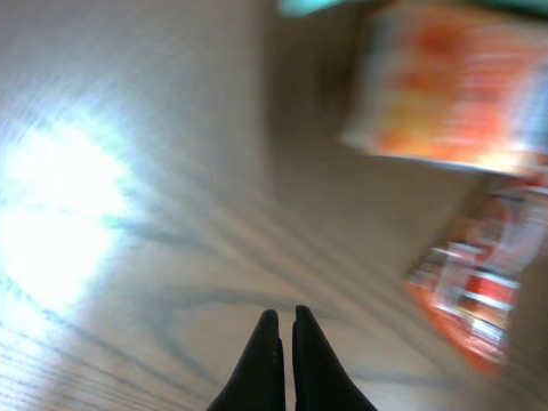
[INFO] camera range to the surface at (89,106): 14cm.
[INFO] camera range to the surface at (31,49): 13cm.
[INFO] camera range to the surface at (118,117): 14cm.
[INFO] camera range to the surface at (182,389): 20cm.
